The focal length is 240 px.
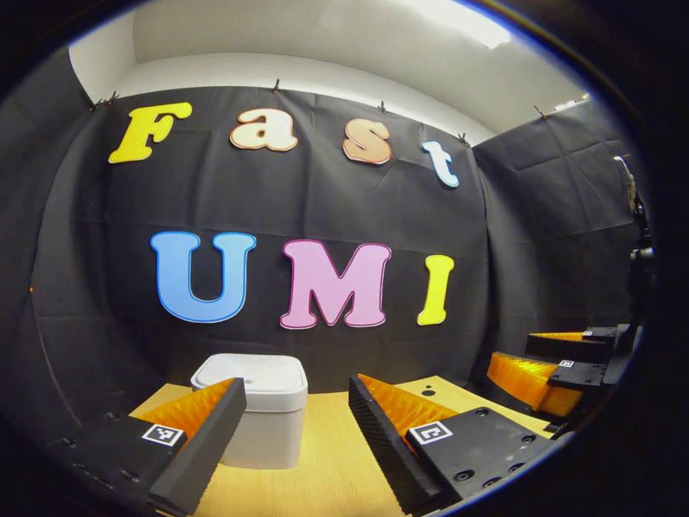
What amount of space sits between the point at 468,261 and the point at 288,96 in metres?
1.097

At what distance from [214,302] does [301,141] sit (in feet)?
2.261

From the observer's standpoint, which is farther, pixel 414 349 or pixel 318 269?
pixel 414 349

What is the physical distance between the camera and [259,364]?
422 millimetres

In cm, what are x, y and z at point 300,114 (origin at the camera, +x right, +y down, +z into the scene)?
(-14.0, -64.6, 77.6)

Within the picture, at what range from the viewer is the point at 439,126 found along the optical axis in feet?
3.362

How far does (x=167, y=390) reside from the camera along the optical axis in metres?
0.548

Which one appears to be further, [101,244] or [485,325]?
[485,325]

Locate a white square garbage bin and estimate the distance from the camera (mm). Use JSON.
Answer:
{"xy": [262, 417], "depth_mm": 294}

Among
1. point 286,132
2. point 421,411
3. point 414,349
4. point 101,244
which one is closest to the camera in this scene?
point 421,411

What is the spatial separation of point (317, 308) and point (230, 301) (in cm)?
27.2

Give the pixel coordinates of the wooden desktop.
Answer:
(320, 485)

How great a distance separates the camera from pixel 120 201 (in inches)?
20.02

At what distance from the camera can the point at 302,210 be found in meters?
0.733

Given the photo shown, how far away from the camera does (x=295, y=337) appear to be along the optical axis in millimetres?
720

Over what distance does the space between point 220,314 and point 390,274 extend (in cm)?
57.4

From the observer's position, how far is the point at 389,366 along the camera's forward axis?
33.13 inches

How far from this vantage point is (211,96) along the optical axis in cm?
65.7

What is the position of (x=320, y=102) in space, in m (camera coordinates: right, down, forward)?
(-0.060, -0.754, 0.818)
